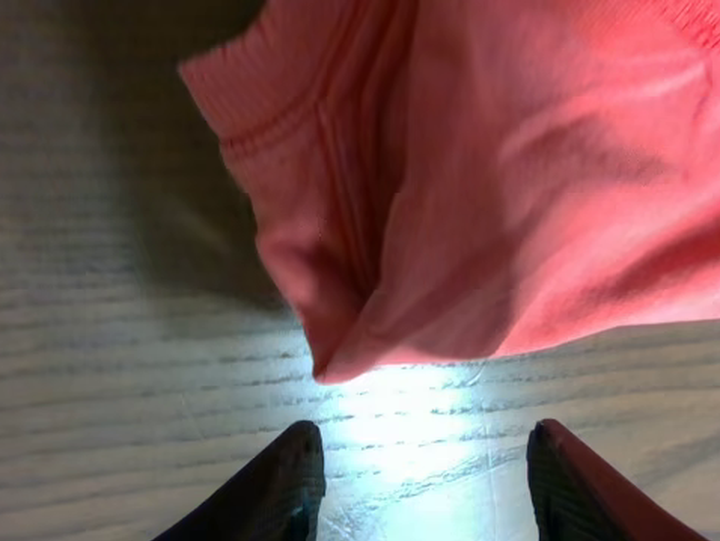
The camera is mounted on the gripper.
Determine whether the coral fabric at (541, 172) is within 0.1m of the end-effector fingertips.
A) No B) Yes
-> B
